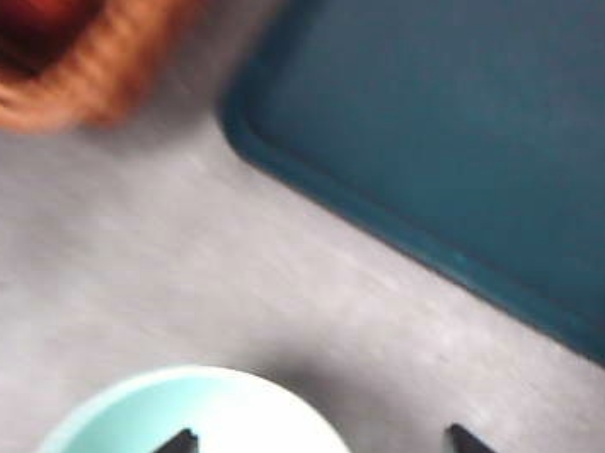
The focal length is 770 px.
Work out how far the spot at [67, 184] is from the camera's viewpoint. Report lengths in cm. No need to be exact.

35 centimetres.

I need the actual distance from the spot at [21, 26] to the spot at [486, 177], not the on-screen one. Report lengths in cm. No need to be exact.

21 centimetres.

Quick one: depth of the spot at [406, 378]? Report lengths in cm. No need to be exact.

29 centimetres.

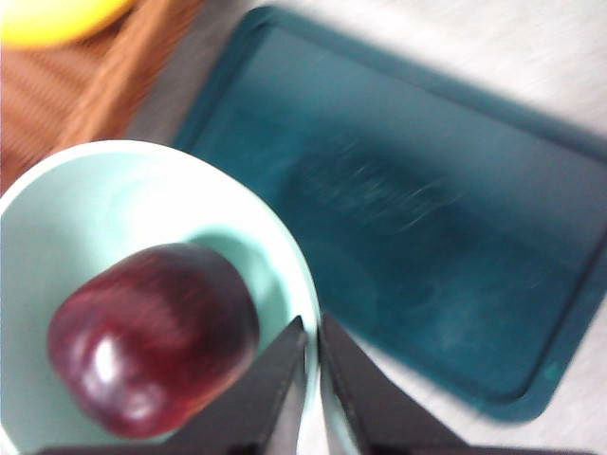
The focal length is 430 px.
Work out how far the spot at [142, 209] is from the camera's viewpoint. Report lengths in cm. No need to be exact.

15 centimetres.

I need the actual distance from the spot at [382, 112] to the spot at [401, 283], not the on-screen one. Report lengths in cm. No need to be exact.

10 centimetres.

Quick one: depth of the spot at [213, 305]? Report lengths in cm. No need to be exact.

13 centimetres.

